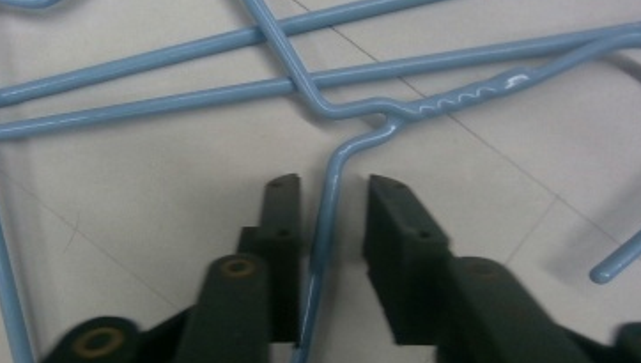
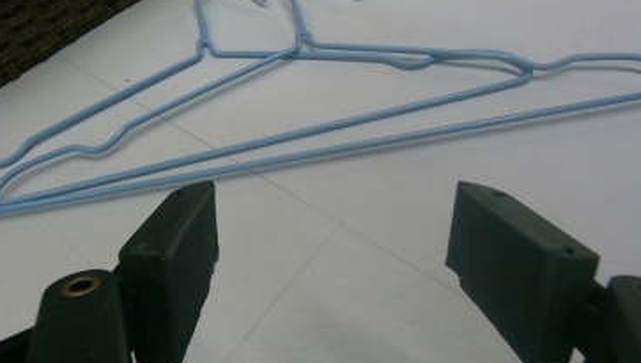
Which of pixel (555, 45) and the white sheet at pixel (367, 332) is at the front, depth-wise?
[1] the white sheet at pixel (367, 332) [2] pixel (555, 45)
1
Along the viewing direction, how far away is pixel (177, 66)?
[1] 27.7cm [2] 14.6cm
1
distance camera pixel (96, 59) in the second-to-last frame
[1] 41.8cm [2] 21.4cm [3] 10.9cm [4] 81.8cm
3
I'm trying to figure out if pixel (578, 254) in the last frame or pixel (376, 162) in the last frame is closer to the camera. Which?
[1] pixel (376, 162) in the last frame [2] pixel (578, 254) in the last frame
2
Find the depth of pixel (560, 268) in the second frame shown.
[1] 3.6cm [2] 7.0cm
2
